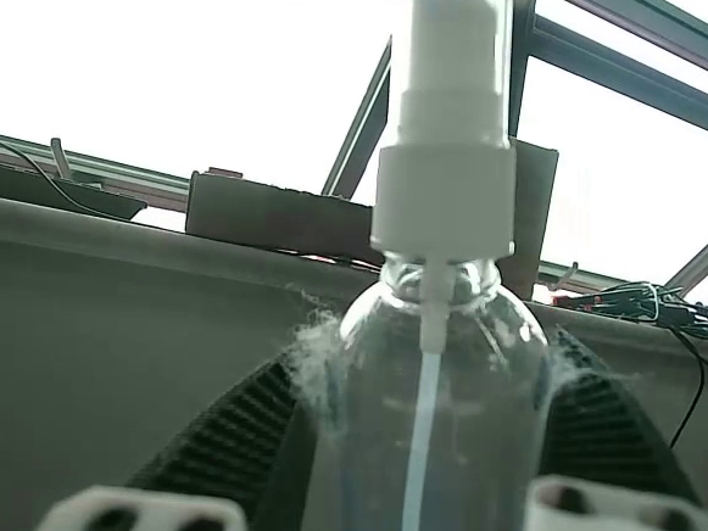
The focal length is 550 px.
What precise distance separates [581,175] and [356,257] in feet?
1.833

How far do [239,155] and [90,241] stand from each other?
0.491m

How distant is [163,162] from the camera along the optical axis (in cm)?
84.6

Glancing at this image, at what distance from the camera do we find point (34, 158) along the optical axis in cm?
74.4

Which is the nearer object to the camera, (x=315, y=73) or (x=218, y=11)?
(x=218, y=11)

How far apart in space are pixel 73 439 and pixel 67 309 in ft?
0.325

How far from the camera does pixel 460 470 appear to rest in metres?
0.110

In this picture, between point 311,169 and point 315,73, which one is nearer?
point 315,73

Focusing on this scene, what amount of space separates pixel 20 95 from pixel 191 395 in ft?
1.792

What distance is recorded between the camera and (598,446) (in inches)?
3.35

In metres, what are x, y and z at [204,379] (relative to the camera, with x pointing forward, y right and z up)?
(0.461, -0.124, -0.094)

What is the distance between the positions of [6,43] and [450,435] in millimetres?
821

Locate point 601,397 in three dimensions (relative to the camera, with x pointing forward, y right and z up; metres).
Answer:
(0.095, 0.043, -0.023)

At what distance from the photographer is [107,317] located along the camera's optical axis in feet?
1.415

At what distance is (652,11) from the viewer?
2.160 ft

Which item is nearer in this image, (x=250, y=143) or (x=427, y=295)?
(x=427, y=295)

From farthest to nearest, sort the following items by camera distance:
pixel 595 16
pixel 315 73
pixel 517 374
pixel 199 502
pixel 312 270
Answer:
pixel 315 73, pixel 595 16, pixel 312 270, pixel 517 374, pixel 199 502

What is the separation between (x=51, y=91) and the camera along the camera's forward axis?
29.70 inches

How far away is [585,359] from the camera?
105mm

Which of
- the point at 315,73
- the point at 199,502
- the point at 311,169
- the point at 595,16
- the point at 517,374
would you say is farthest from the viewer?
the point at 311,169

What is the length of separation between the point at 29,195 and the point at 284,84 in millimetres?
471

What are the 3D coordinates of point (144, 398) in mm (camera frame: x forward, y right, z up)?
(444, -167, -106)

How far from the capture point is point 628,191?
2.946 ft
